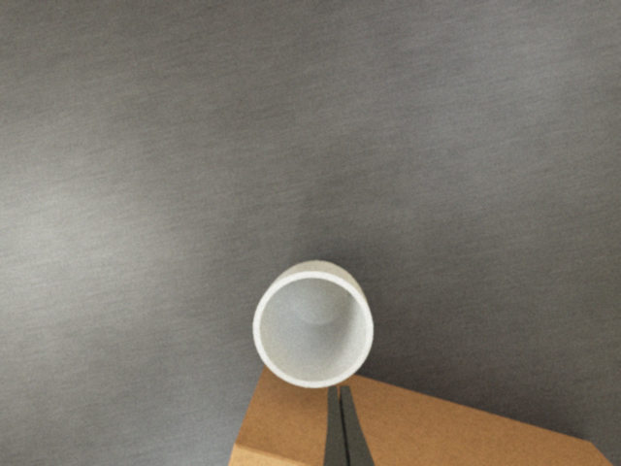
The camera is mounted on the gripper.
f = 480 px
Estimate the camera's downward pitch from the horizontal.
83 deg
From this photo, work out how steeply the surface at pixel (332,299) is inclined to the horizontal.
0 deg
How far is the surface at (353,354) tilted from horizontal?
89 deg
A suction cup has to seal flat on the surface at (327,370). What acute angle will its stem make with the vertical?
89 deg
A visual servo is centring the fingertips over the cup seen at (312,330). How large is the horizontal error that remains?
0.012 m
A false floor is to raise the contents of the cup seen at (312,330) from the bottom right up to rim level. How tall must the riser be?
0.057 m
